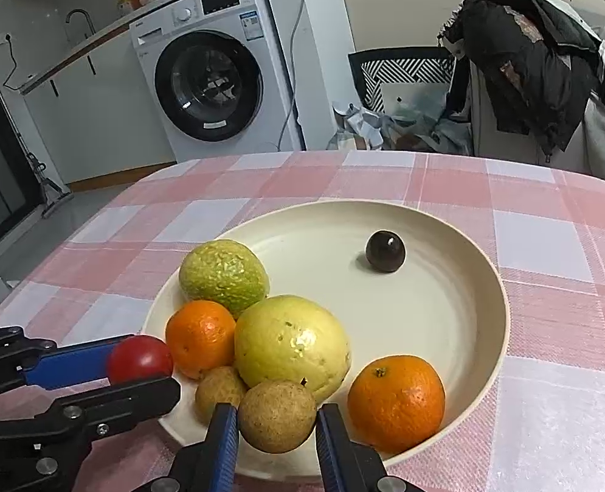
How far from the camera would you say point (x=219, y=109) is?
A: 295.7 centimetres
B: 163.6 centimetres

B

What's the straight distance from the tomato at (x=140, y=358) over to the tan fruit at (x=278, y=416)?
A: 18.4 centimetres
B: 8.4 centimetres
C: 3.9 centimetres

B

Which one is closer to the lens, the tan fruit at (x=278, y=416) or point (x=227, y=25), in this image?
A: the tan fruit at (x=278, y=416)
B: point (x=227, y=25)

A

